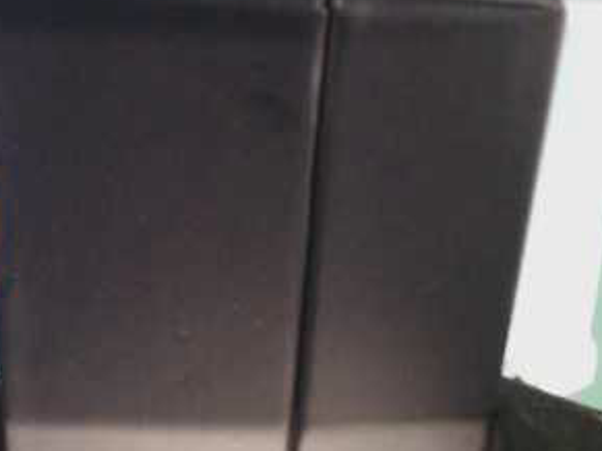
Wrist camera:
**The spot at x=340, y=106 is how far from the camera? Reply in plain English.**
I'd say 109 millimetres.

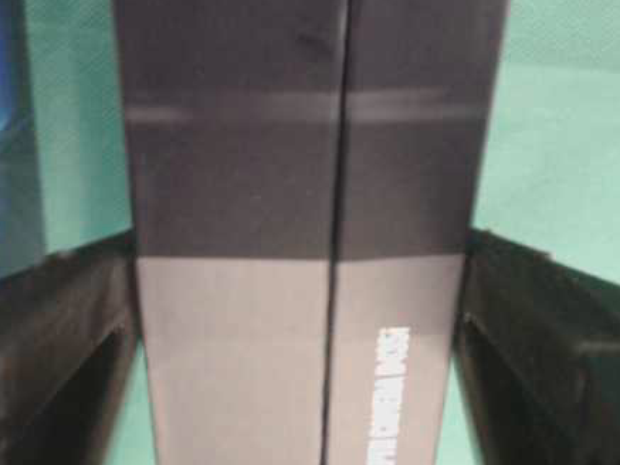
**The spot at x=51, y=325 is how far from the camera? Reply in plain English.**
I'd say 110 millimetres.

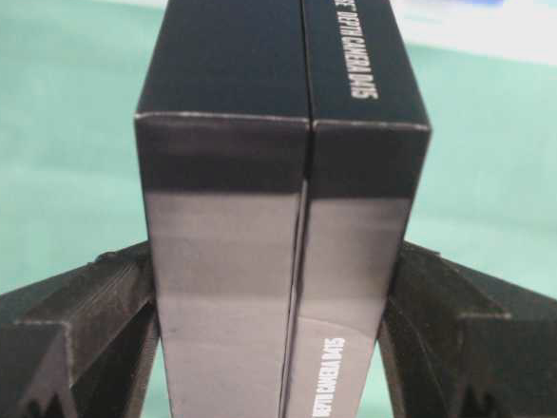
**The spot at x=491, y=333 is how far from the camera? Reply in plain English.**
I'd say 86 millimetres.

